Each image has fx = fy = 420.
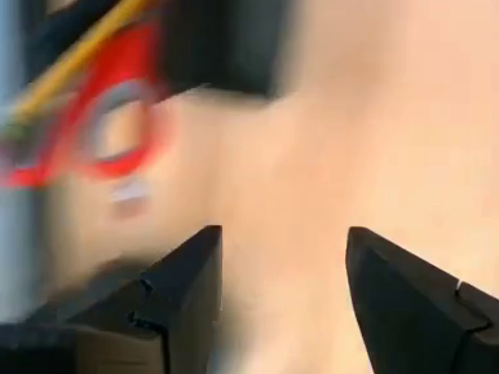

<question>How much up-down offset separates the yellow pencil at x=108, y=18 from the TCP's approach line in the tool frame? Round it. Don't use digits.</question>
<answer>Six centimetres up</answer>
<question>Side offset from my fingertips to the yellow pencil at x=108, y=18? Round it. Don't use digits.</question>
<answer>Seven centimetres to the left</answer>
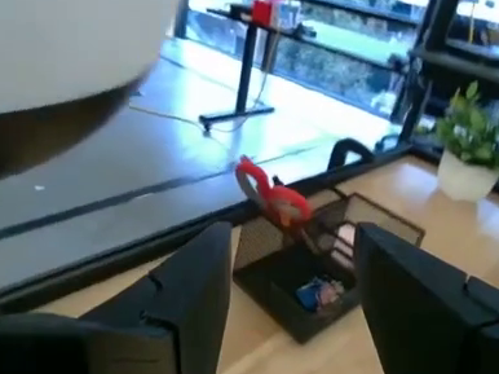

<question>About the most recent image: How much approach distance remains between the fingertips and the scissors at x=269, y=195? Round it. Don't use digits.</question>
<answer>Twenty-two centimetres</answer>
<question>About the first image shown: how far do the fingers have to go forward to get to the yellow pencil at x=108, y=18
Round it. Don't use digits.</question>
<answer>Eleven centimetres</answer>
